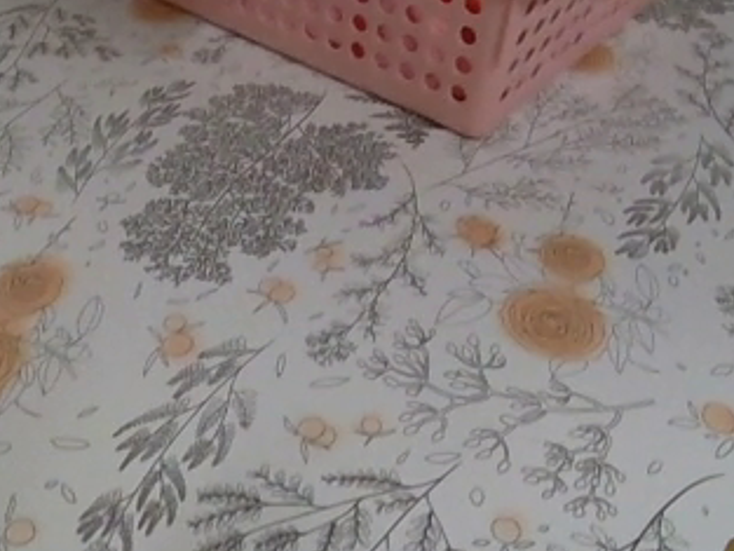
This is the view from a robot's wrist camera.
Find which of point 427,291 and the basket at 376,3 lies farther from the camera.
The basket at 376,3.

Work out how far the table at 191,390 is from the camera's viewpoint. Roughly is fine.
About 0.31 meters.

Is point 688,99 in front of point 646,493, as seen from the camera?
No.

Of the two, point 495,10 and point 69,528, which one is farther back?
Point 495,10.

